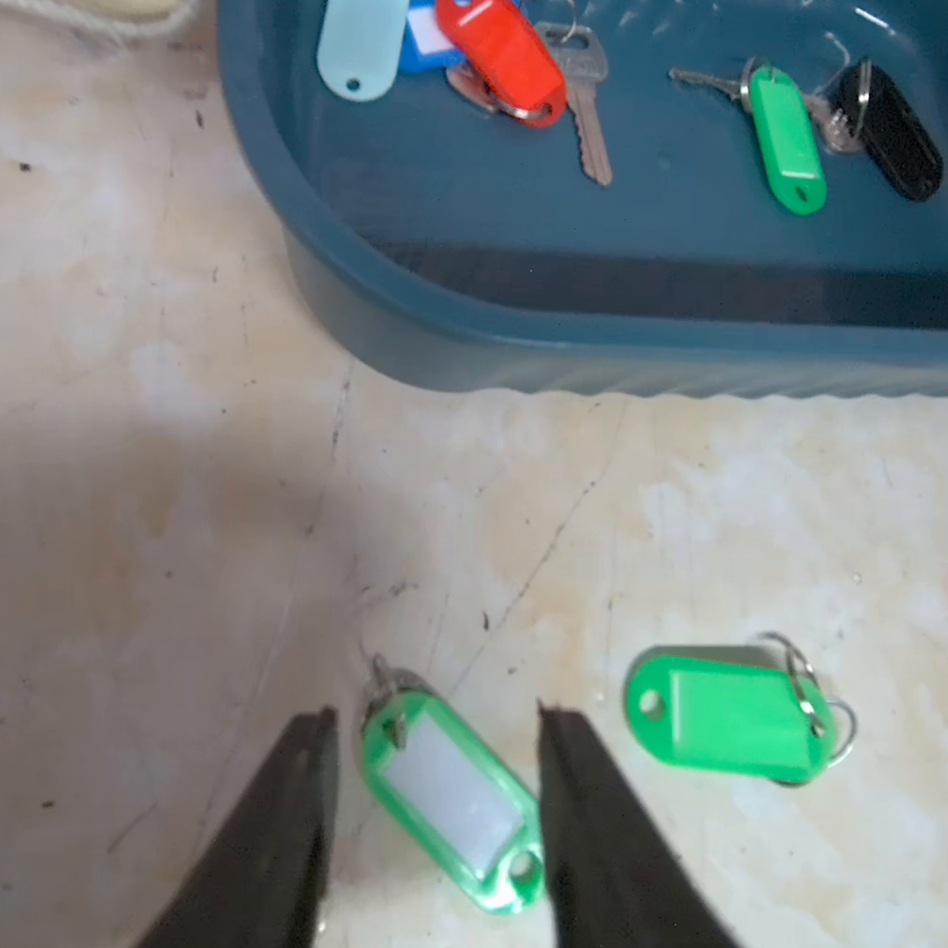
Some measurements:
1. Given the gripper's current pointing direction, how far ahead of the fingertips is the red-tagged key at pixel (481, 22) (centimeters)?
14.6
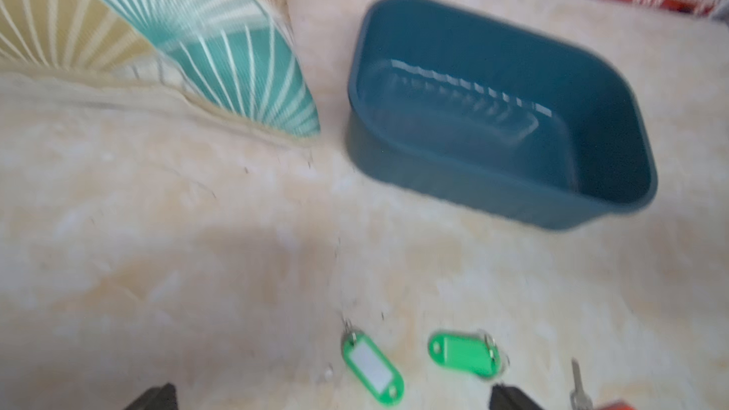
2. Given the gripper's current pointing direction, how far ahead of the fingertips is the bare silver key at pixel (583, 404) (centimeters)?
9.6
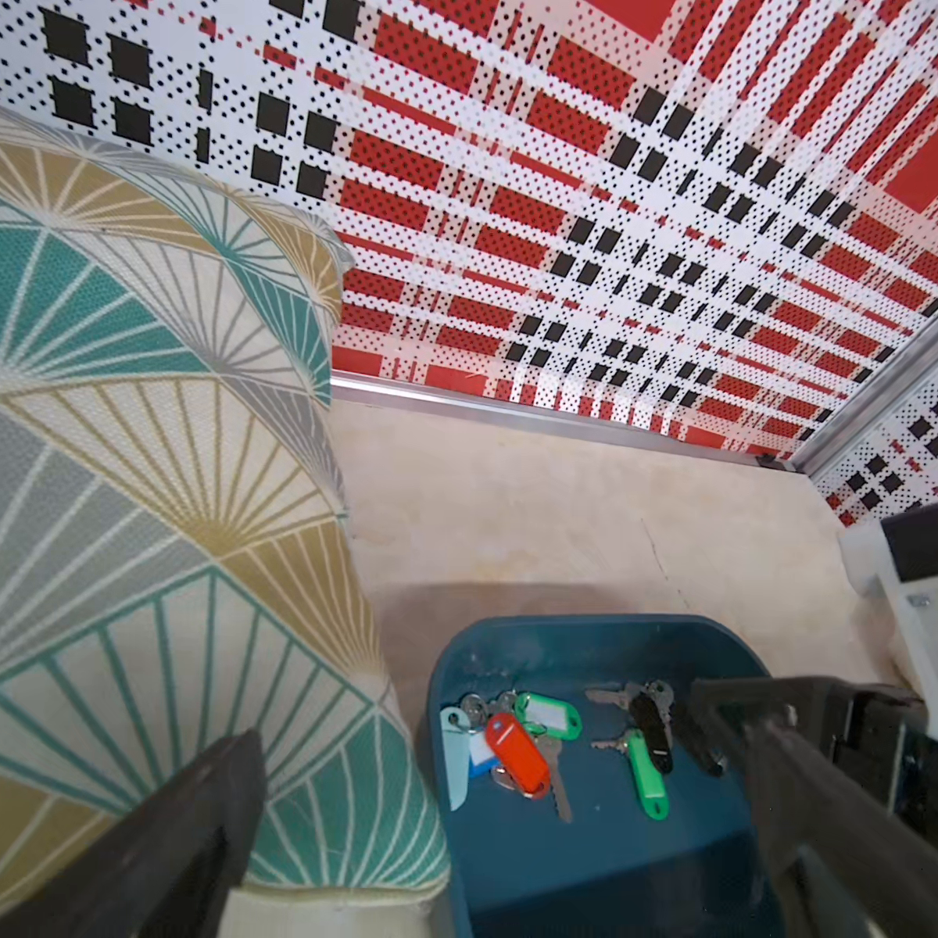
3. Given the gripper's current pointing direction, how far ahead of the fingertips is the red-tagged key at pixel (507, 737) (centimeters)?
14.8
